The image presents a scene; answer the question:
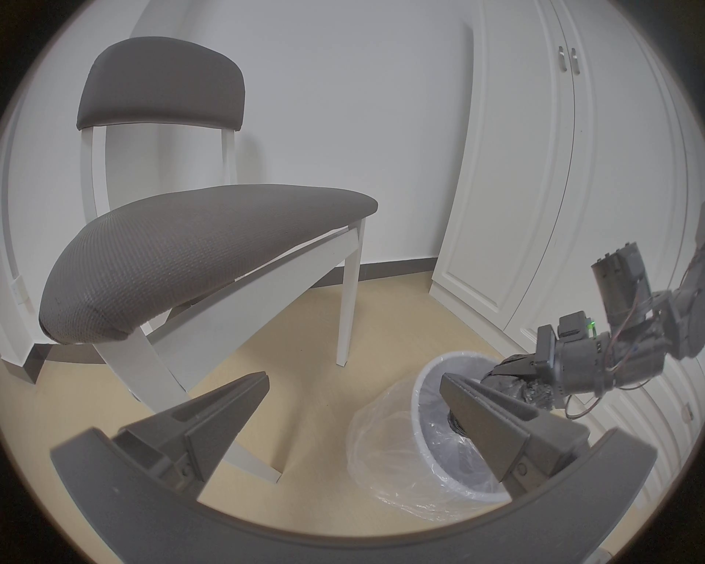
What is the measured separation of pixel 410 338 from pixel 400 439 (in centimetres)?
47.6

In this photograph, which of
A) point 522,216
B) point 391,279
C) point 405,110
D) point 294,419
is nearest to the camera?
point 294,419

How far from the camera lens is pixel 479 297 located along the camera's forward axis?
0.648m

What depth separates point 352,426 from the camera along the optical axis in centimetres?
37.0

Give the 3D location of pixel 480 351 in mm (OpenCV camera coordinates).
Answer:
(472, 255, 597)

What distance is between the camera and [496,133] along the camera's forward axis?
449mm

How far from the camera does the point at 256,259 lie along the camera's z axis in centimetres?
8.9

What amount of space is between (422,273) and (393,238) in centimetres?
34.6

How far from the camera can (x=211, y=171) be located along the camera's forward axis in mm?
463

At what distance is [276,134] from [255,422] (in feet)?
2.668

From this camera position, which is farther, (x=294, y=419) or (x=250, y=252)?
(x=294, y=419)

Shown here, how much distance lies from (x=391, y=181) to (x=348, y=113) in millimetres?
331

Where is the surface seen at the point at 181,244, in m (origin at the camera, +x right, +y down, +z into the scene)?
(-0.072, -0.016, 0.063)

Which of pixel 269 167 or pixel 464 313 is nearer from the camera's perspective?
pixel 269 167

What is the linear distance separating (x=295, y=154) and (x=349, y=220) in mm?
541

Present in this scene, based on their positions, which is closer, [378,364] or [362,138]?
[378,364]

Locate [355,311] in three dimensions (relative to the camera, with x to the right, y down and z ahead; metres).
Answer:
(0.014, 0.114, 0.739)

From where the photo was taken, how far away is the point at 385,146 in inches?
25.98

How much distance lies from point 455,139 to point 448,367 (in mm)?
1069

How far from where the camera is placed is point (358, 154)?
2.096 ft

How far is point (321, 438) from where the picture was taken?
33.6cm

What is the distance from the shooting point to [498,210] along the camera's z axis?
20.88 inches

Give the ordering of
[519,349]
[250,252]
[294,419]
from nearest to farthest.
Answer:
[250,252], [294,419], [519,349]
